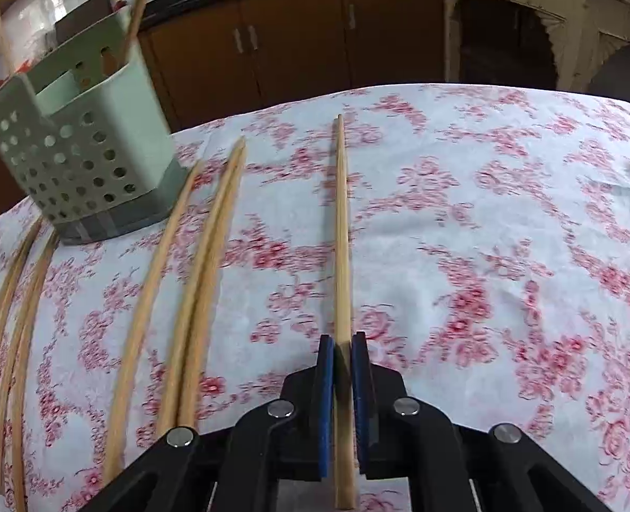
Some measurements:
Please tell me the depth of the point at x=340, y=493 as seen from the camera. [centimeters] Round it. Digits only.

9

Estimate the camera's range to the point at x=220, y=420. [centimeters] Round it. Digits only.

12

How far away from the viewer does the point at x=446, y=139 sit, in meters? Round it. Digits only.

0.22

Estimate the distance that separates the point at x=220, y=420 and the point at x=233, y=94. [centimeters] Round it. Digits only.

134

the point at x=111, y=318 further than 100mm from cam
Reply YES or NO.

YES

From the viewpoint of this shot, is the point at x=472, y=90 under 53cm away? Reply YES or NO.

YES

